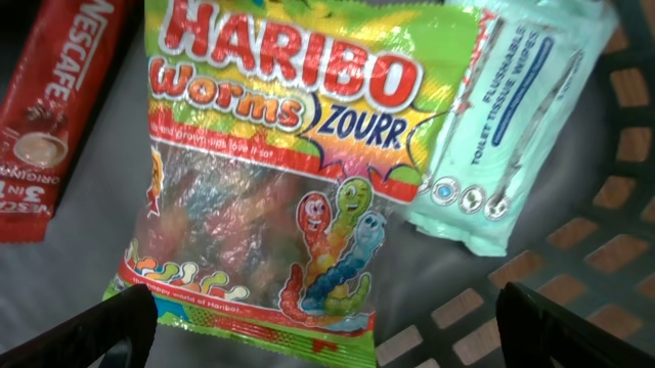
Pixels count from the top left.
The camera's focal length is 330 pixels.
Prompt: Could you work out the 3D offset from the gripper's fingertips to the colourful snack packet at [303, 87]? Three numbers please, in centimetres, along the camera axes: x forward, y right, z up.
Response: (4.4, -1.0, 7.4)

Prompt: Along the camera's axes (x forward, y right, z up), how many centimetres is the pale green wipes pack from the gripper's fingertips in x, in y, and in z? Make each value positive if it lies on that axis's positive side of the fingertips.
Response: (4.4, 9.2, 9.5)

